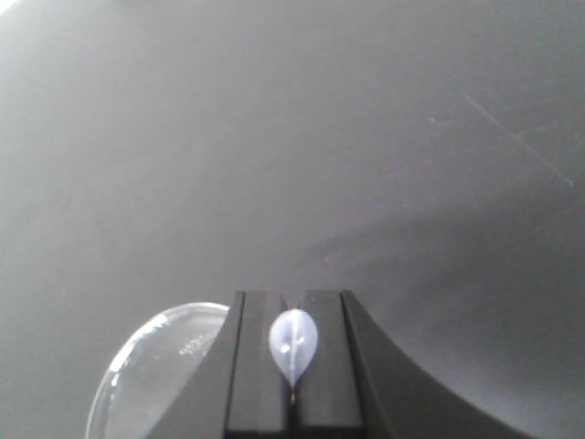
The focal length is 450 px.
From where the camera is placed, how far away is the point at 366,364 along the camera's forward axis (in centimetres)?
7.9

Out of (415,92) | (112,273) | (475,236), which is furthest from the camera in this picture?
(112,273)

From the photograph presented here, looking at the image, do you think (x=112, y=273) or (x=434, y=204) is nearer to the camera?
(x=434, y=204)

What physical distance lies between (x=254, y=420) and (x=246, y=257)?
0.187 meters

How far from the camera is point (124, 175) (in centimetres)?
33.7

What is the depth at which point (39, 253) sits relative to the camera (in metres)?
0.349

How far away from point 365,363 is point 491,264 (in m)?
0.136

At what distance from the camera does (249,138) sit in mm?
290

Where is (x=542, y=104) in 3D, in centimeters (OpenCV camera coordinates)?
(11.6, -4.6, 21.0)

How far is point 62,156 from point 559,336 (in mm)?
377

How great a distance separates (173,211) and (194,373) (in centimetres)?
22.6

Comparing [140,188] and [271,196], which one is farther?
[140,188]

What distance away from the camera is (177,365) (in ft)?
0.527

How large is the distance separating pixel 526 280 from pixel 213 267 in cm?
16.3

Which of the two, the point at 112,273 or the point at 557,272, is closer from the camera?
the point at 557,272

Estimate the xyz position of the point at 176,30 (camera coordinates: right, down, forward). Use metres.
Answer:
(-0.096, -0.146, 0.380)

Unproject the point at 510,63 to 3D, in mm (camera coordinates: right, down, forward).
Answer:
(109, -70, 226)

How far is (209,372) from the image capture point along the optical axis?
8.2cm

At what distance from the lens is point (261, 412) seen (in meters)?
0.072

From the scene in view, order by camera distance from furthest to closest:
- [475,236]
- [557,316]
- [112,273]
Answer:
[112,273]
[475,236]
[557,316]

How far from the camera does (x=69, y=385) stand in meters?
0.282

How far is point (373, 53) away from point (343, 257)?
126 millimetres

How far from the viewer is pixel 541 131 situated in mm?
206
